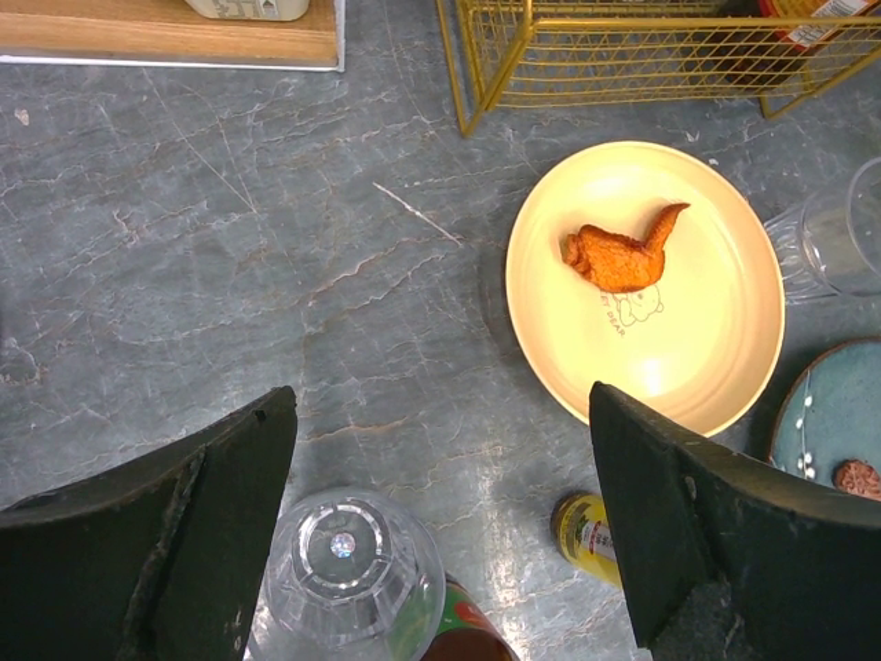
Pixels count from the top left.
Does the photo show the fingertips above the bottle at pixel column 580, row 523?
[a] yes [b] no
[a] yes

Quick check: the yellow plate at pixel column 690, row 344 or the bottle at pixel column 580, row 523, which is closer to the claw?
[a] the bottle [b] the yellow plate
[a] the bottle

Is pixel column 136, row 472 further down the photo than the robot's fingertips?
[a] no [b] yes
[b] yes

